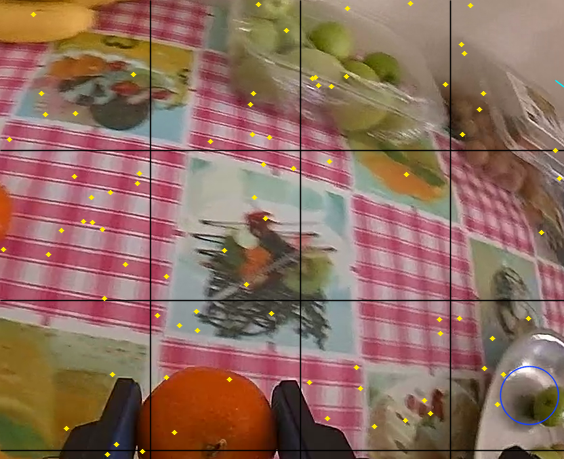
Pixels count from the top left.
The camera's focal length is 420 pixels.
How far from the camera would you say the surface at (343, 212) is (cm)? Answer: 29.0 centimeters
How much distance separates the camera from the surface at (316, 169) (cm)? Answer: 29.7 centimeters
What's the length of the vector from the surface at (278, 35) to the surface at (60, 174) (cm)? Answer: 21.2 centimeters
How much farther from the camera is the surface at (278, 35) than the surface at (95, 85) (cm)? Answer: 6.7 centimeters
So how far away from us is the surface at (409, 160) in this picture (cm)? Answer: 35.7 centimeters
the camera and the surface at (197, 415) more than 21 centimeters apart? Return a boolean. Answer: false
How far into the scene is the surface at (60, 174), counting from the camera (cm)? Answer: 21.8 centimeters
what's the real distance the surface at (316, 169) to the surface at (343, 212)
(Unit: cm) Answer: 3.6 centimeters
